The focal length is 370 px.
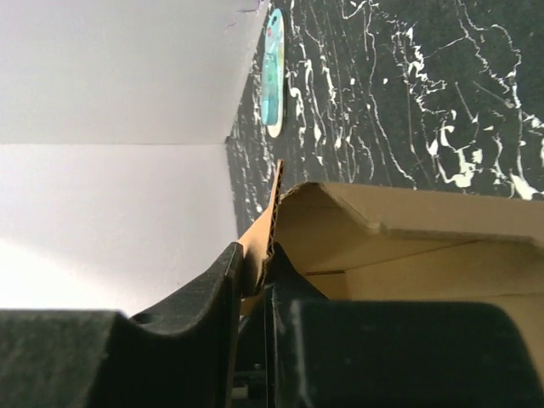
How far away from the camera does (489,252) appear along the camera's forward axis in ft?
0.62

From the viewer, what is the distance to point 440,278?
0.728 feet

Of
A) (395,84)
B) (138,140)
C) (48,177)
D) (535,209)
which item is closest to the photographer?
(535,209)

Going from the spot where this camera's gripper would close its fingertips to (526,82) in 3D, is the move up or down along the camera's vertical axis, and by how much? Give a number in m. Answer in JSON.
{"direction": "up", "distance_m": 0.076}

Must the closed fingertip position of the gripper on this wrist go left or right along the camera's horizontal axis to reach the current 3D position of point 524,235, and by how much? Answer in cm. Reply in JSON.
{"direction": "right", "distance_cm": 8.2}

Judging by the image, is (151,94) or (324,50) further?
(151,94)

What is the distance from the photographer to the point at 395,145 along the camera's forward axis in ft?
0.87

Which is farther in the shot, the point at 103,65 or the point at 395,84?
the point at 103,65

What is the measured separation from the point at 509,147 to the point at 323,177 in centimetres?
20.9

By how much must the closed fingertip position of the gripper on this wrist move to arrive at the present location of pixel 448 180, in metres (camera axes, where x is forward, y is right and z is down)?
(0.069, 0.112, -0.033)

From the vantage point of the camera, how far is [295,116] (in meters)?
0.44

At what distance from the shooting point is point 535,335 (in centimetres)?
16.6

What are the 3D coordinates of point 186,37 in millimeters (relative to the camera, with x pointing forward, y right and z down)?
(596, -138, -269)

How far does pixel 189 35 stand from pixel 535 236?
1.961ft

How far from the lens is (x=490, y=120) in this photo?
190mm

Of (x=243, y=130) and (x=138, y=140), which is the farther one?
(x=138, y=140)

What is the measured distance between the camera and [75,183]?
0.77 metres

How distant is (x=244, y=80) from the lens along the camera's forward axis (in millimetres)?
678

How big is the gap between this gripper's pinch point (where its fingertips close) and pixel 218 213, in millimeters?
677

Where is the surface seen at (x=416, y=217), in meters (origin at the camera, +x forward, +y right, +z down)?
(0.104, 0.041, 0.004)

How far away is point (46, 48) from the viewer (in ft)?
1.90

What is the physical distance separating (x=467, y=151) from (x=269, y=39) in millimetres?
396

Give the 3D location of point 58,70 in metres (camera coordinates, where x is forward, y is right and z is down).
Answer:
(0.621, -0.363, -0.226)

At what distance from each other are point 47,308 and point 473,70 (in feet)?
2.42

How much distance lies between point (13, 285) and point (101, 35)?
0.47m

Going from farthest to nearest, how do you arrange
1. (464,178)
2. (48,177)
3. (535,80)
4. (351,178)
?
(48,177) → (351,178) → (464,178) → (535,80)

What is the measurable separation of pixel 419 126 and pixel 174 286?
0.61 m
